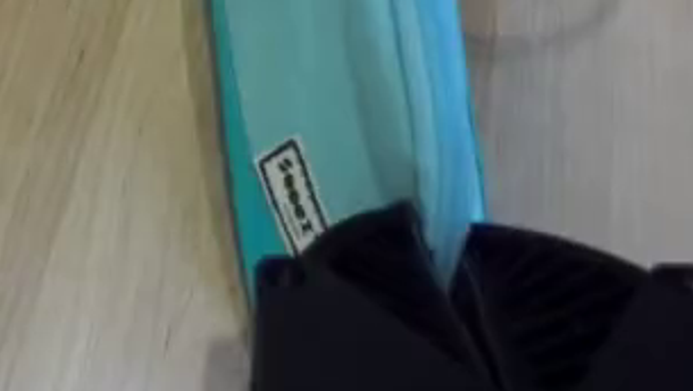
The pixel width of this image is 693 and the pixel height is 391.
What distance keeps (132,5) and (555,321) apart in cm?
21.5

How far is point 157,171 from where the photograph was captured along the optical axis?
0.28 m

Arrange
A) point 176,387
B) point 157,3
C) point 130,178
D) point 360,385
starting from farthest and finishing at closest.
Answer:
point 157,3
point 130,178
point 176,387
point 360,385

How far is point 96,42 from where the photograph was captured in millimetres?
290

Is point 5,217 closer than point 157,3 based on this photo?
Yes

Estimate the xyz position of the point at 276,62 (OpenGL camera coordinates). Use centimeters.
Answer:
(-2.0, 3.7, -22.6)

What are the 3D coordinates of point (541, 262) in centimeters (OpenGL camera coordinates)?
(3.4, -1.2, -15.3)

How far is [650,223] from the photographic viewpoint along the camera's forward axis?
0.987ft

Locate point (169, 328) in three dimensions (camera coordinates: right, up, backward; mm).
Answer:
(-56, -42, -259)

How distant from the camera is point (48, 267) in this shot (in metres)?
0.26

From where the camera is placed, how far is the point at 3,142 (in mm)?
271

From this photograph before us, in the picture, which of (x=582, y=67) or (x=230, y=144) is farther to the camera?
(x=582, y=67)

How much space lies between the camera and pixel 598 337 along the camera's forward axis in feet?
0.43

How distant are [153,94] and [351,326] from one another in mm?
181

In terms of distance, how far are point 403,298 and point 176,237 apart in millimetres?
146

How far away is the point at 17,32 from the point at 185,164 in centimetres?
8.0

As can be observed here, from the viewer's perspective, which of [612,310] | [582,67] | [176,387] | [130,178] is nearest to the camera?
[612,310]

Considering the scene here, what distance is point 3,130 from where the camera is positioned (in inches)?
10.70

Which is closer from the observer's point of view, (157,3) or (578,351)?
(578,351)

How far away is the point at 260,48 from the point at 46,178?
93 millimetres

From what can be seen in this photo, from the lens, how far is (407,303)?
138 millimetres

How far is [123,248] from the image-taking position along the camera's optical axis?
0.27 m

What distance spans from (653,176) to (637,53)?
0.164 feet
